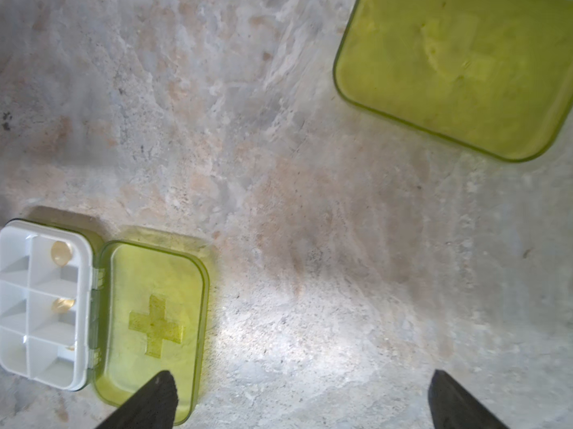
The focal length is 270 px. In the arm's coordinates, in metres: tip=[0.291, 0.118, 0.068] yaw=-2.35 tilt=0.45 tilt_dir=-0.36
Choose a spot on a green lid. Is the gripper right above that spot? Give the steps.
Green lid: at (467, 54)
Where the gripper would land: (319, 318)
Offset right in the image ≈ 0.069 m
Offset up in the image ≈ 0.125 m
Image right, in the arm's axes = (cos(yaw), sin(yaw)) = (cos(-2.35), sin(-2.35)) = (-0.703, -0.711)
Image up, in the arm's axes = (-sin(yaw), cos(yaw)) = (0.711, -0.703)
Move = offset right × image right + offset up × image up = 0.069 × (-0.703, -0.711) + 0.125 × (0.711, -0.703) = (0.040, -0.137) m
Goal = tip + move = (0.291, 0.118) + (0.040, -0.137) = (0.331, -0.019) m
Length of the move = √(0.040² + (-0.137)²) = 0.143 m
Lined up (within 0.02 m)? 0.143 ≥ 0.02, so no
